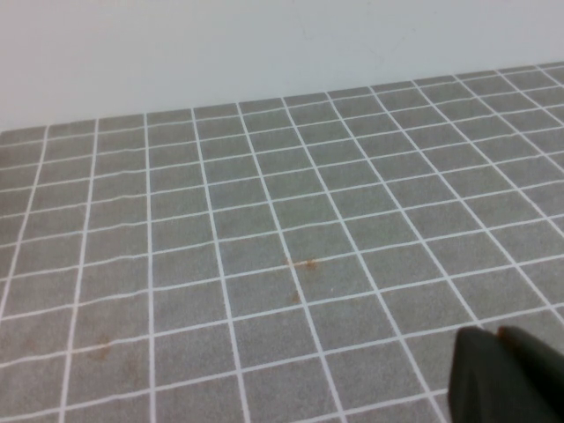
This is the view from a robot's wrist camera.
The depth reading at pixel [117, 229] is 41.2 centimetres.
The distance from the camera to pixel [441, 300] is 36.7 centimetres.
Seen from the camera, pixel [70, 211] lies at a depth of 41.9 centimetres.
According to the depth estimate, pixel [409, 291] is 37.3 centimetres from the camera.
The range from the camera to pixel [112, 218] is 42.0 centimetres.
